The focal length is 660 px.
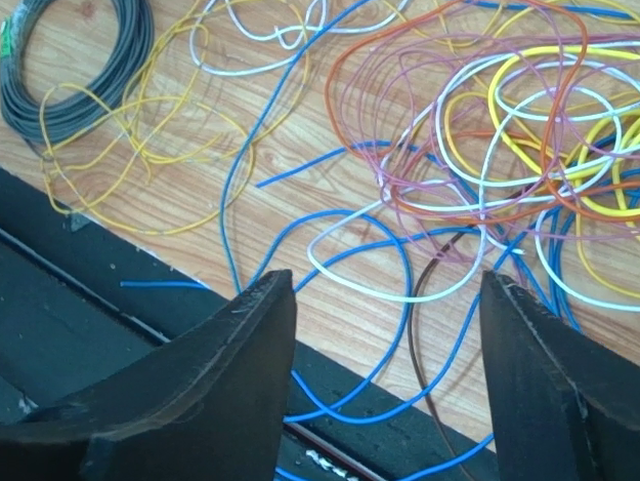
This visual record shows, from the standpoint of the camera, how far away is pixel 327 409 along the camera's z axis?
0.304 metres

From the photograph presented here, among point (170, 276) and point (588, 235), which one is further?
point (170, 276)

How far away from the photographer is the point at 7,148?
44.3cm

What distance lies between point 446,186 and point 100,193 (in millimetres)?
210

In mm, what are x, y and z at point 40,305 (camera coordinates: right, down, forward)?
(-158, 36, 397)

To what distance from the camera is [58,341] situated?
0.385m

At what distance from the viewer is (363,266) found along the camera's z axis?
0.309 meters

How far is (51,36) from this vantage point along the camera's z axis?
1.461 feet

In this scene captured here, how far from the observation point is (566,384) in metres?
0.081

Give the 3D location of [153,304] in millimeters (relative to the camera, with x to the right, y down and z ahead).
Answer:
(-88, 34, 368)

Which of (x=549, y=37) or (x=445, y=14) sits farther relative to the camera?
(x=445, y=14)

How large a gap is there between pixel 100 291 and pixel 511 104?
0.250 m

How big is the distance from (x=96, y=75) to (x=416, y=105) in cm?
21.4

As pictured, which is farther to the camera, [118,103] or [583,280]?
[118,103]

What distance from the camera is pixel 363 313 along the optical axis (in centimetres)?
30.5

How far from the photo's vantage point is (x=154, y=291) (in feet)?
1.212

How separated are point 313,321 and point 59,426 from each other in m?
0.250

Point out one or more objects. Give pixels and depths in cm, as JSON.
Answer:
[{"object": "green tag", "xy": [7, 37], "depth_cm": 45.1}]
